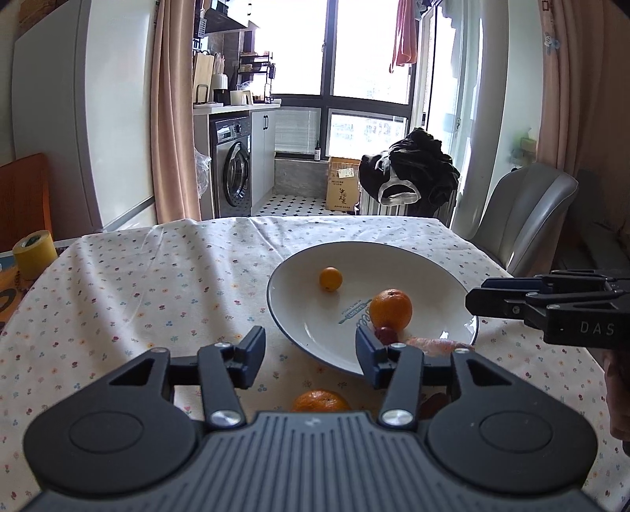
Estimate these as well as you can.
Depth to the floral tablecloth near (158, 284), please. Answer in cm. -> 31.9 centimeters
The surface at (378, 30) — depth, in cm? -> 195.0 centimeters
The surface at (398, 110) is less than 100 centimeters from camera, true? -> No
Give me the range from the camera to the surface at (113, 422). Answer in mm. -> 48 millimeters
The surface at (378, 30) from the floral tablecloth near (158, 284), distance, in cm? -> 276.3 centimeters
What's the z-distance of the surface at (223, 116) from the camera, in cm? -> 153.8 centimeters
